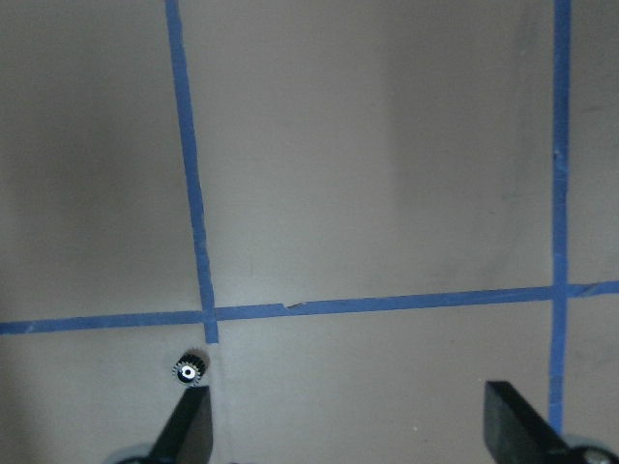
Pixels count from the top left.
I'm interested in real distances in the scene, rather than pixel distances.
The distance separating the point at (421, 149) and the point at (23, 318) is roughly 31.5cm.
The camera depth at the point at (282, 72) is 29.2cm.
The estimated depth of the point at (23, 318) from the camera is 33.6cm.
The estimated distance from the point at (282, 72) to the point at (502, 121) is 14.5cm.
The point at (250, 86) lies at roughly 29.5cm from the camera.
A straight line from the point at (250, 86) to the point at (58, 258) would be 18.6cm long.
